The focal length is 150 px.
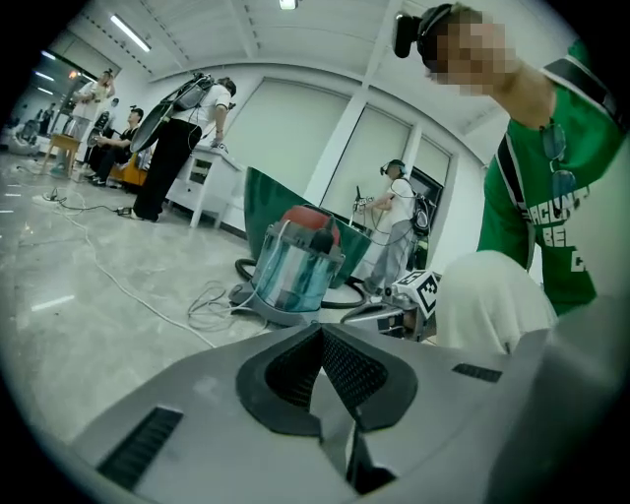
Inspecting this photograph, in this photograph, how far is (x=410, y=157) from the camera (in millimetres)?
1594

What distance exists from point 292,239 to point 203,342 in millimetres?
386

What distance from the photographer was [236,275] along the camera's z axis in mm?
747

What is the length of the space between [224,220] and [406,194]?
2.073 meters

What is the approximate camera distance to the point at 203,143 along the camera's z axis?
1521 mm

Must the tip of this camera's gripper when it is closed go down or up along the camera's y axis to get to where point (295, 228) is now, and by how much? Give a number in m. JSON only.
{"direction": "up", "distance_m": 0.124}

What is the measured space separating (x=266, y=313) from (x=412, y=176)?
2509 mm

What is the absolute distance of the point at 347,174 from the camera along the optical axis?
180.4 centimetres

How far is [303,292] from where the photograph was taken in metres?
0.479

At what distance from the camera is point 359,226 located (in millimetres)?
1889

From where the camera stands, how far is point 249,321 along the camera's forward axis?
465 mm

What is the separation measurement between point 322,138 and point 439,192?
1.954 metres

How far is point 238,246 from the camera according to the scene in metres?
1.299

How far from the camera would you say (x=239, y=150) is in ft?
5.552

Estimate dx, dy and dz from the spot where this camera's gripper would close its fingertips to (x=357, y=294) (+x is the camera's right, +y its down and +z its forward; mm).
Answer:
(376, 379, 1309)

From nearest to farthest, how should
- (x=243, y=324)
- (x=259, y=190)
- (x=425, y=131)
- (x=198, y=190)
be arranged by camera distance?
(x=243, y=324) < (x=259, y=190) < (x=198, y=190) < (x=425, y=131)

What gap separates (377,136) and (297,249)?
2.284 m

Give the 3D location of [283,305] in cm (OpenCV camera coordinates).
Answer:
(-11.9, 18.0, 46.9)

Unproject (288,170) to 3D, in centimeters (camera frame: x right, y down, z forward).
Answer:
(-38.6, -103.3, 175.3)

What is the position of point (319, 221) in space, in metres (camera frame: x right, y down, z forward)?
(0.001, -0.093, 0.463)

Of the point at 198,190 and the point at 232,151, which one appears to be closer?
the point at 198,190

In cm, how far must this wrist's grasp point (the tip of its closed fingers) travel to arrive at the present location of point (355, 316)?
16.2

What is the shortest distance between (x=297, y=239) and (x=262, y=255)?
15.6 centimetres

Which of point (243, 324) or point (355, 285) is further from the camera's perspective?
point (355, 285)

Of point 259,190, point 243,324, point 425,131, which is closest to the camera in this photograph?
point 243,324

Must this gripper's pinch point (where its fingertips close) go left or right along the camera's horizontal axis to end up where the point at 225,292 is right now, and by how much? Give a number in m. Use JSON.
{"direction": "left", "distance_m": 0.396}
